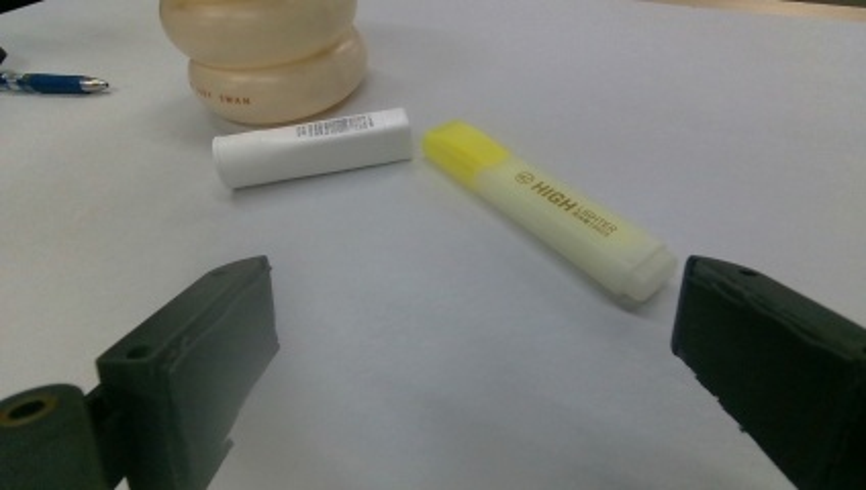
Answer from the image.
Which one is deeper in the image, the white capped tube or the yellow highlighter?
white capped tube
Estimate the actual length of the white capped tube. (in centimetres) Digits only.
9
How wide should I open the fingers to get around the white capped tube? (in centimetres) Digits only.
2
